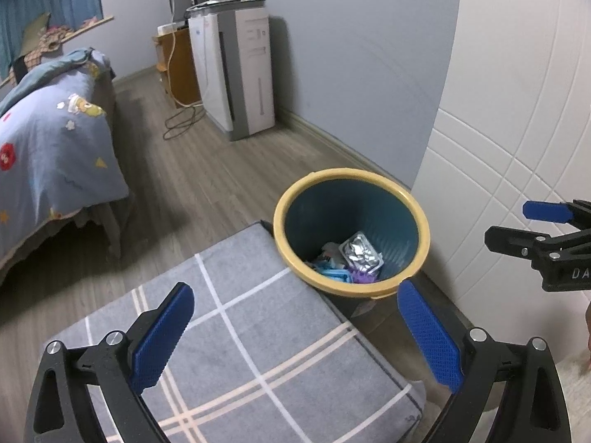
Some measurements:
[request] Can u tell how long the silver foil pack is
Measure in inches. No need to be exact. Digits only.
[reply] 4
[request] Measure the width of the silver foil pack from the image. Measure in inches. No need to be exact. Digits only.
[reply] 3
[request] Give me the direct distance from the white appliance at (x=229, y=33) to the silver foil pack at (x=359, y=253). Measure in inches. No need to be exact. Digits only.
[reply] 34
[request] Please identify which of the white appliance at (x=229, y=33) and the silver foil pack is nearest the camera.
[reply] silver foil pack
